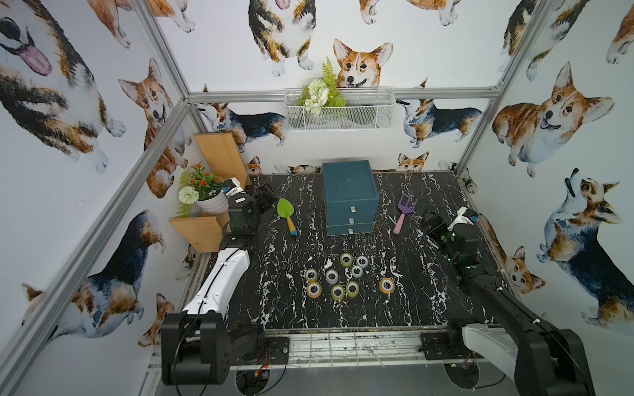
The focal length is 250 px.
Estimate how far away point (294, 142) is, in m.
1.14
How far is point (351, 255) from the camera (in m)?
0.95
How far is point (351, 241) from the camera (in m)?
1.00
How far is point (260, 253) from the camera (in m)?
0.97
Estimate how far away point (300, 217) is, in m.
1.07
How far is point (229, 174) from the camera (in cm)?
114.4
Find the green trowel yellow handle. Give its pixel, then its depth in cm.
(285, 209), 110.3 cm
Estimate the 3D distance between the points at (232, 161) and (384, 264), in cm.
76.8
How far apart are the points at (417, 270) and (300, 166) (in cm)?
72.2
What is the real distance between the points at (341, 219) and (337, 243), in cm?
12.3
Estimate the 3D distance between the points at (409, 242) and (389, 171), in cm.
42.6
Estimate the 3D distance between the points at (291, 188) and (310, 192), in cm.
9.6
